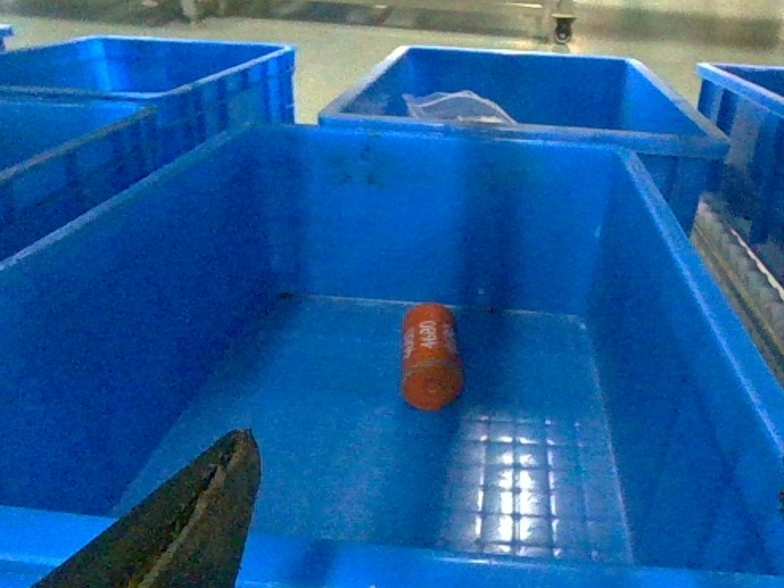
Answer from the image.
> check: width of the orange caps < 0.024 m?
nope
